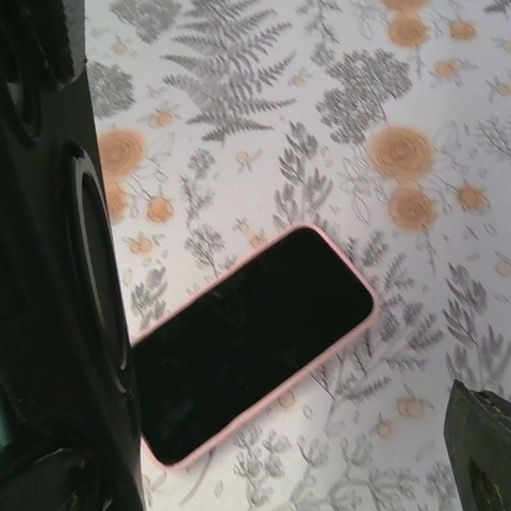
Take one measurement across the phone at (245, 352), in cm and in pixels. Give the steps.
Physical size ≈ 7.3 cm
Edge pixels: (201, 293), (278, 396)
Size in pixels = √((278 − 201)² + (396 − 293)²) = 129 px
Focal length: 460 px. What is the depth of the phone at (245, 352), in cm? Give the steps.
Distance from the camera = focal length × physical size / size in pixels = 460 × 7.3 / 129 = 26.0 cm
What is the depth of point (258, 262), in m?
0.270
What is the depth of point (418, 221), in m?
0.284
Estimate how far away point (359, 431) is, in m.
0.245
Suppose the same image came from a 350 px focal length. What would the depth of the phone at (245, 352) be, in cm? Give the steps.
Distance from the camera = focal length × physical size / size in pixels = 350 × 7.3 / 129 = 19.8 cm
